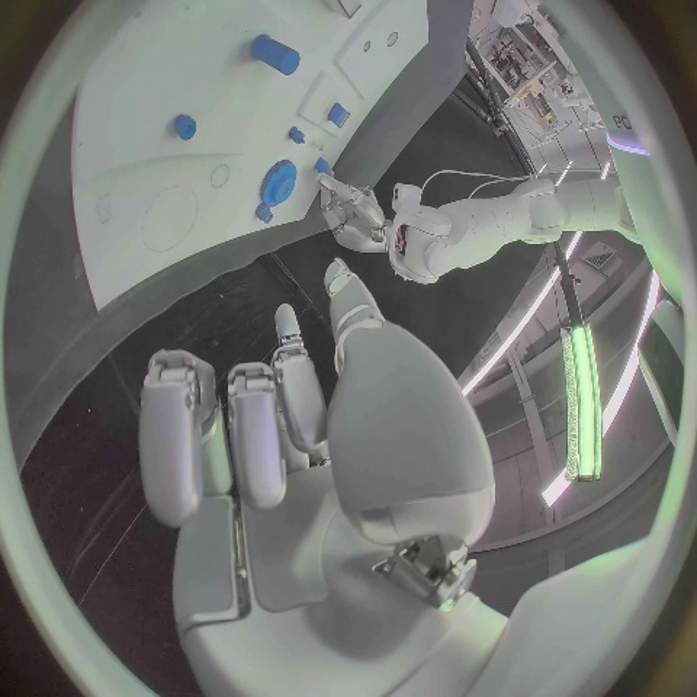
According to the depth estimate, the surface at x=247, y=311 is 727 mm from the camera.
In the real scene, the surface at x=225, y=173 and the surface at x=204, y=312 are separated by 601 mm, point to point.
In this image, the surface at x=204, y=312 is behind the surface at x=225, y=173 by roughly 460 mm.
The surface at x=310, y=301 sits 896 mm from the camera.
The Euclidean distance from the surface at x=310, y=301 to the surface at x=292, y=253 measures 195 mm.
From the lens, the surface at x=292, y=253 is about 835 mm away.
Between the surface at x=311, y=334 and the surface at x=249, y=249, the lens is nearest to the surface at x=249, y=249.
